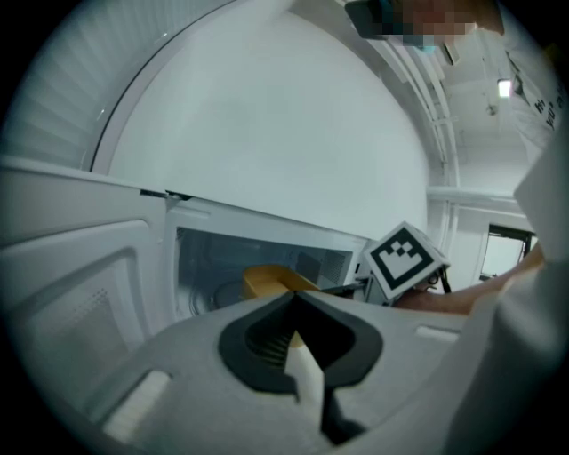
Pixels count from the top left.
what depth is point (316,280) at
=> 35.5 cm
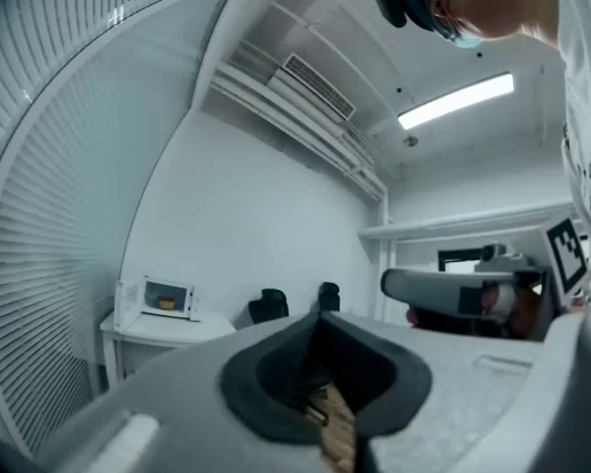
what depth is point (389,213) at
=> 296.6 cm
